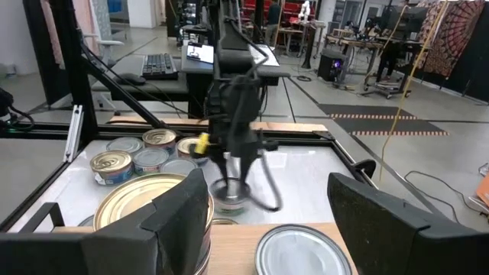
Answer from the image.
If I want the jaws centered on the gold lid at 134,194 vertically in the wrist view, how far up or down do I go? Down: 0.058 metres.
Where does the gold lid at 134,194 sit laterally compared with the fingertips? Left: 0.103 metres.
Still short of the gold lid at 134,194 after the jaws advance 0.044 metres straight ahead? Yes.
